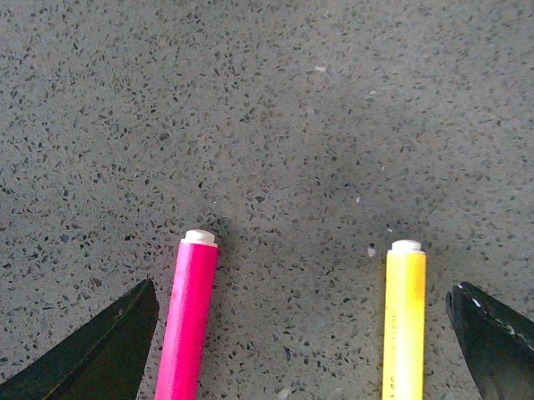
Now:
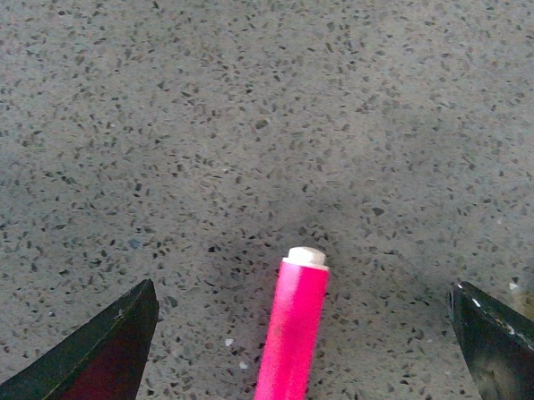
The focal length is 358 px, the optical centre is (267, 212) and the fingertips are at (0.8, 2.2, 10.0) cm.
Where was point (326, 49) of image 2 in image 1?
[214, 74]
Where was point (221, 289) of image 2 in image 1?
[136, 269]
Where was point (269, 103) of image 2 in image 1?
[169, 119]
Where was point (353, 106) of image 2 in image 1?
[237, 117]
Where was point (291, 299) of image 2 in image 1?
[187, 272]
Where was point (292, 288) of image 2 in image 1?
[187, 263]
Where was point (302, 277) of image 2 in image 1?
[195, 254]
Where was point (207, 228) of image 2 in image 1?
[123, 221]
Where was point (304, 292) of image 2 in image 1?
[197, 265]
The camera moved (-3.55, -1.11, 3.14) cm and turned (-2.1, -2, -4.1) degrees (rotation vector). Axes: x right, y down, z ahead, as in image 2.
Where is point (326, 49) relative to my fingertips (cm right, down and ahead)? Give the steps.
Match in image 1: (214, 74)
Lens distortion: small
Without the rotation = (214, 74) rotated by (2.1, 2, 4.1) degrees = (237, 56)
Parallax in x = 237 - 326 = -89 px
Pixels from centre = 237 - 267 = -30 px
Depth = (focal length * move right - pixels from centre * move ahead) / parallax = (358 * (-3.55) - (-30) * 3.14) / (-89) = (-1270.9 - (-94.2)) / (-89) = -1176.7 / (-89) = 13.2 cm
Right of the camera = (x - centre x) * depth / focal length = (326 - 267) * 13.2 / 358 = 2.2 cm
Down from the camera = (y - centre y) * depth / focal length = (49 - 212) * 13.2 / 358 = -6.0 cm
From the fingertips = (right, down, depth) - fingertips = (2.2, -6.0, 13.2) - (0.8, 2.2, 10.0) = (1.4, -8.2, 3.2) cm
Between the fingers? no
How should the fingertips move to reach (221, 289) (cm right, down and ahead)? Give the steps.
Match in image 1: (136, 269)
Lens distortion: small
Without the rotation = (136, 269) rotated by (2.1, 2, 4.1) degrees = (147, 246)
Parallax in x = 147 - 221 = -74 px
Pixels from centre = 147 - 267 = -120 px
Depth = (focal length * move right - pixels from centre * move ahead) / parallax = (358 * (-3.55) - (-120) * 3.14) / (-74) = (-1270.9 - (-376.8)) / (-74) = -894.1 / (-74) = 12.1 cm
Right of the camera = (x - centre x) * depth / focal length = (221 - 267) * 12.1 / 358 = -1.6 cm
Down from the camera = (y - centre y) * depth / focal length = (289 - 212) * 12.1 / 358 = 2.6 cm
From the fingertips = (right, down, depth) - fingertips = (-1.6, 2.6, 12.1) - (0.8, 2.2, 10.0) = (-2.4, 0.4, 2.1) cm
Between the fingers? no
